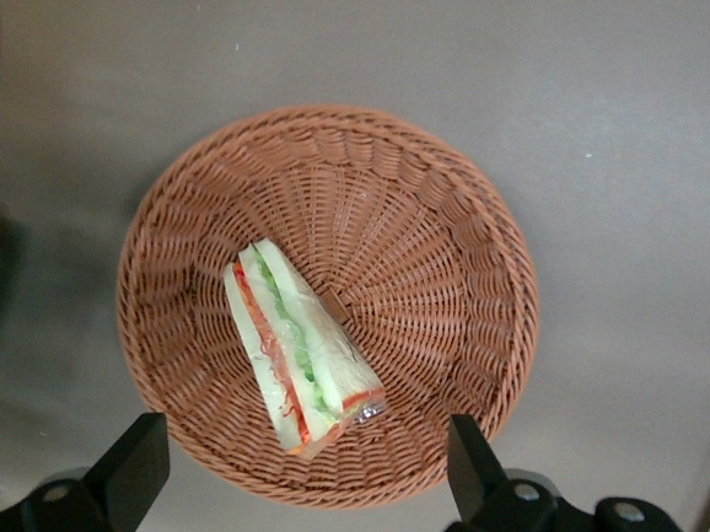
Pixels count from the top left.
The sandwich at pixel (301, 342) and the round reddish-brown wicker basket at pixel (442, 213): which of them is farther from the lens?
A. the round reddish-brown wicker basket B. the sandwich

A

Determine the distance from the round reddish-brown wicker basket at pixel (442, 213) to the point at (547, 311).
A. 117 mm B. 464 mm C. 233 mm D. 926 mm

A

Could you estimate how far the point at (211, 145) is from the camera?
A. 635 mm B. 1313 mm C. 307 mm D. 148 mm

C

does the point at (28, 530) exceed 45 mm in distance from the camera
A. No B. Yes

B

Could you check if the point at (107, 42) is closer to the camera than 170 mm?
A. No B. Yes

A

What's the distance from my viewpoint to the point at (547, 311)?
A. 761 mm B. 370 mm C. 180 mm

B

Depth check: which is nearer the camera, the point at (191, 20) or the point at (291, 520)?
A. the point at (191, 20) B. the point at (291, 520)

A

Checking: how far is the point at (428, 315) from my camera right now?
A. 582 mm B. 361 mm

B

